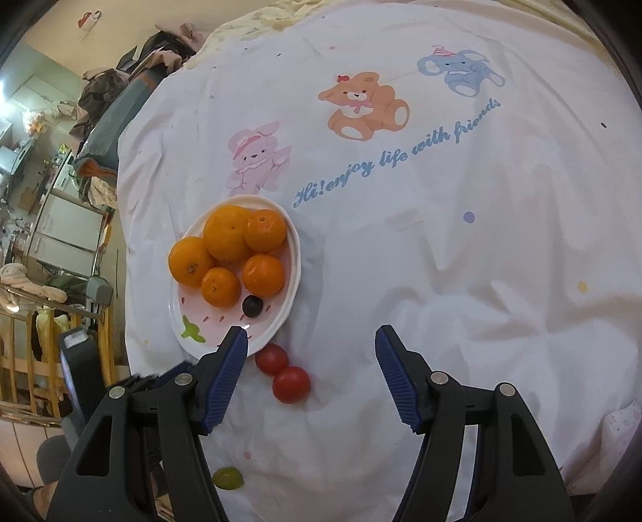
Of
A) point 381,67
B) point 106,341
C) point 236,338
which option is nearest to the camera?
point 236,338

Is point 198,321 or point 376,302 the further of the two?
point 198,321

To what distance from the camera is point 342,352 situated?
0.198m

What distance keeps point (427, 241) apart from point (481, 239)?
48 millimetres

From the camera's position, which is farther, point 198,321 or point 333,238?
point 198,321

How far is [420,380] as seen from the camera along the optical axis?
75 millimetres

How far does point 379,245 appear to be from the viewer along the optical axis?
20.8 centimetres

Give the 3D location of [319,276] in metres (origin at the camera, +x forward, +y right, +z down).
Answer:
(0.228, 0.007, 0.009)

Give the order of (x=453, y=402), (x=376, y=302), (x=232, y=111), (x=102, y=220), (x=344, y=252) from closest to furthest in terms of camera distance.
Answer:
(x=453, y=402) < (x=376, y=302) < (x=344, y=252) < (x=232, y=111) < (x=102, y=220)

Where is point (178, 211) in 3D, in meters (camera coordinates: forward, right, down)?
(0.352, -0.216, -0.091)

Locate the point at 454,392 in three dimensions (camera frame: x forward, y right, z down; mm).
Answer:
(65, 48, 42)

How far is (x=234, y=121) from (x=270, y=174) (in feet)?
0.586

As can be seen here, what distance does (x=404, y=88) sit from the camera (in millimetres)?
238

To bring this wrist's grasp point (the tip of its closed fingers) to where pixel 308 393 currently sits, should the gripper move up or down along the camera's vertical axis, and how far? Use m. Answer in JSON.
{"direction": "down", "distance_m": 0.076}

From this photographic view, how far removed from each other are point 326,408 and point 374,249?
0.477 feet

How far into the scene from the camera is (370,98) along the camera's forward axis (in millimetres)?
257

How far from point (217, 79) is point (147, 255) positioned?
0.409 m

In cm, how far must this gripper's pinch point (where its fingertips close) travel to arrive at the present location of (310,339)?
9.0

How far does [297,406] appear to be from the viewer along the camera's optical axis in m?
0.203

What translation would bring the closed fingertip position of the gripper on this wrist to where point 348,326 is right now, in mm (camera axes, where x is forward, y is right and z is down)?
(72, 30, 13)

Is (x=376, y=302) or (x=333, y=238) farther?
(x=333, y=238)

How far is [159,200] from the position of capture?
37.7 centimetres

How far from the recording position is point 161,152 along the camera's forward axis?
0.441 metres

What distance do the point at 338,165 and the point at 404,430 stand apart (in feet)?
0.853

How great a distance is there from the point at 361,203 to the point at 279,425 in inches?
8.98

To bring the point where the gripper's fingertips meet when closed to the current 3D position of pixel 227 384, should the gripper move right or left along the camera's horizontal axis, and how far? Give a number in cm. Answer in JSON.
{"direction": "left", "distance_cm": 3.4}

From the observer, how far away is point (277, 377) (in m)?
0.204
